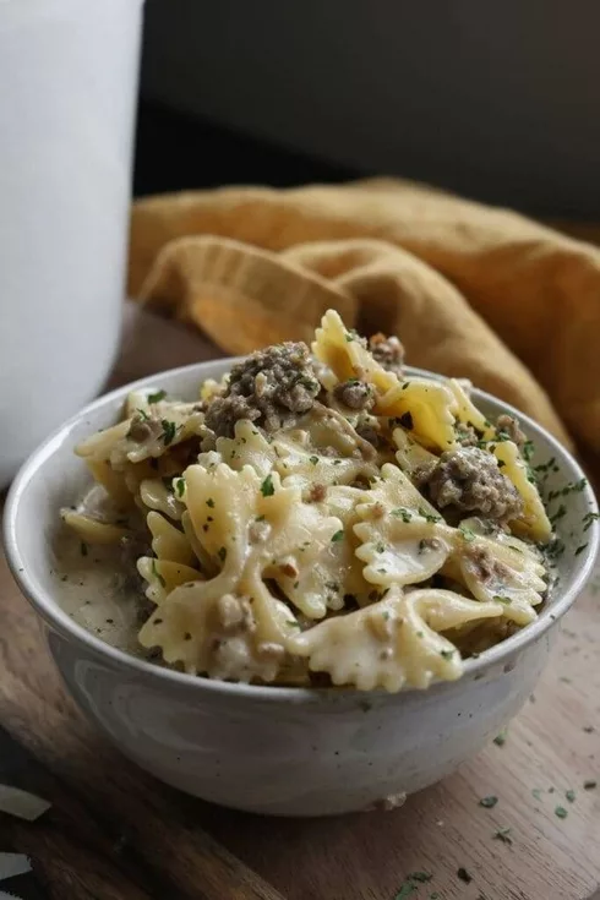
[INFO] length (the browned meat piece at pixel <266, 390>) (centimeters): 2.7
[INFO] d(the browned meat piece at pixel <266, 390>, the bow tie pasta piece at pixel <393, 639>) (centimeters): 7.1
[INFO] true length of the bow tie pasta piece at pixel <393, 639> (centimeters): 4.1
